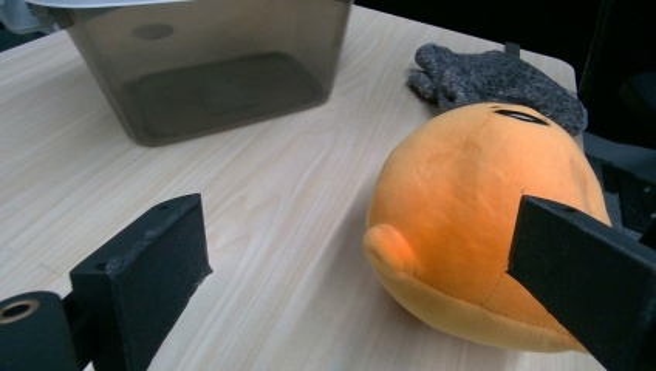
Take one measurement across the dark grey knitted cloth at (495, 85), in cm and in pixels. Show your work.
Real span ≈ 18.0 cm
Edges: (411, 69), (578, 101)
Span in the image = √((578 - 411)² + (101 - 69)²) = 170 px
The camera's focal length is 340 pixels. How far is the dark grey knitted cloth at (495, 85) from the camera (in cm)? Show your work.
Depth = focal length · real span / span in the image = 340 · 18.0 / 170 = 36.0 cm
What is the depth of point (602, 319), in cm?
6.3
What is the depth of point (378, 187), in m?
0.183
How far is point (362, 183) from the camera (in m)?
0.278
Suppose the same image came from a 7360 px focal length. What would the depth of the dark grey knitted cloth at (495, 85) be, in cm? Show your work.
Depth = focal length · real span / span in the image = 7360 · 18.0 / 170 = 779.3 cm
